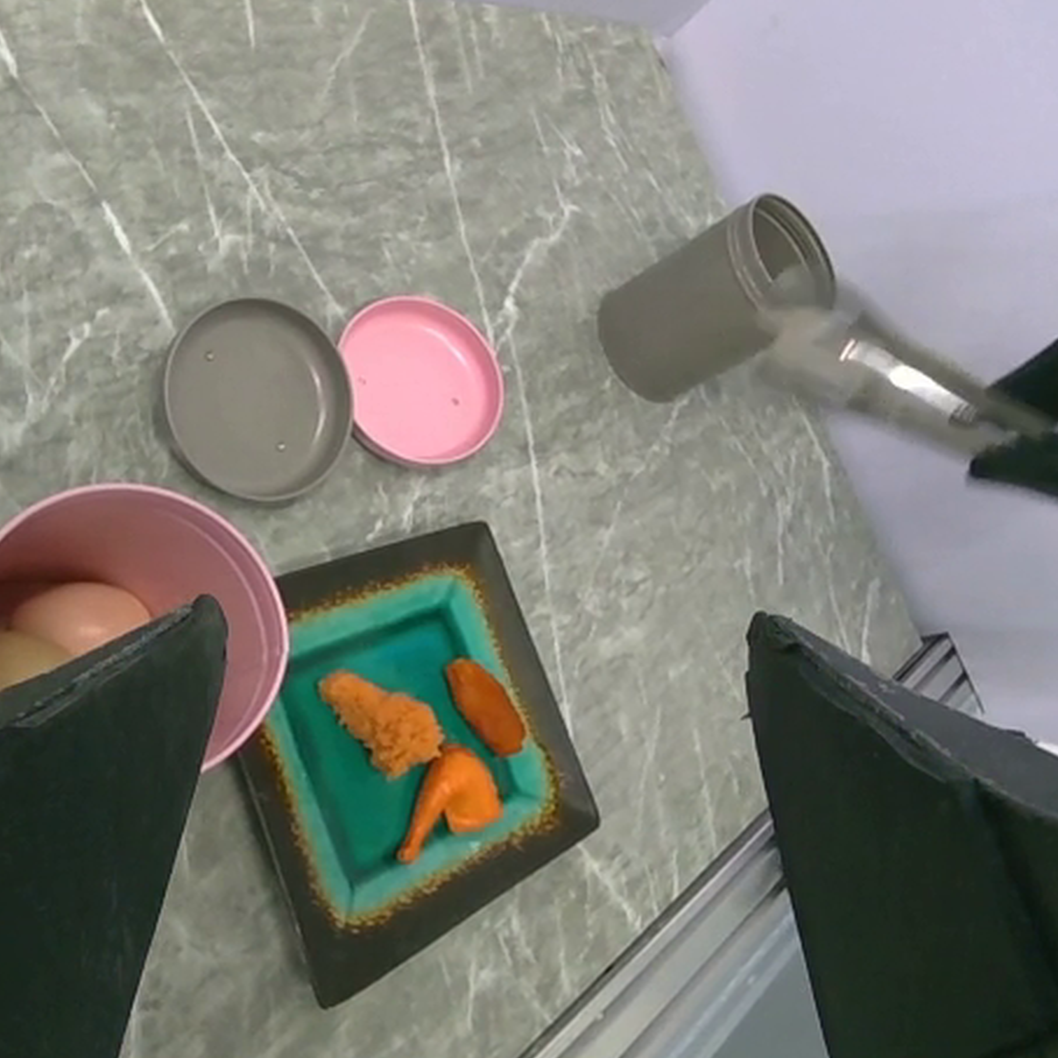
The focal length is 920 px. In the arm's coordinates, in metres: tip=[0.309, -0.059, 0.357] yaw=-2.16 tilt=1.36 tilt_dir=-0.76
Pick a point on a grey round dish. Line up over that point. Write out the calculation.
Grey round dish: pixel (255, 374)
Where the gripper would land: (37, 807)
Error right in the image ≈ 0.060 m
Error up in the image ≈ 0.239 m
Image right, in the arm's axes = (cos(yaw), sin(yaw)) = (cos(-2.16), sin(-2.16)) = (-0.556, -0.831)
Image up, in the arm's axes = (-sin(yaw), cos(yaw)) = (0.831, -0.556)
Move = error right · image right + error up · image up = 0.060 · (-0.556, -0.831) + 0.239 · (0.831, -0.556) = (0.165, -0.183) m
Goal = tip + move = (0.309, -0.059) + (0.165, -0.183) = (0.474, -0.242) m
Distance to move = √(0.165² + (-0.183)²) = 0.246 m
Lined up before moving (within 0.02 m)? 0.246 ≥ 0.02, so no
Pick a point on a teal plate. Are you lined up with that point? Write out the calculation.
Teal plate: pixel (385, 614)
Where the gripper would land: (37, 807)
Error right in the image ≈ 0.159 m
Error up in the image ≈ 0.120 m
Image right, in the arm's axes = (cos(yaw), sin(yaw)) = (cos(-2.16), sin(-2.16)) = (-0.556, -0.831)
Image up, in the arm's axes = (-sin(yaw), cos(yaw)) = (0.831, -0.556)
Move = error right · image right + error up · image up = 0.159 · (-0.556, -0.831) + 0.120 · (0.831, -0.556) = (0.011, -0.199) m
Goal = tip + move = (0.309, -0.059) + (0.011, -0.199) = (0.320, -0.258) m
Distance to move = √(0.011² + (-0.199)²) = 0.199 m
Lined up (within 0.02 m)? 0.199 ≥ 0.02, so no
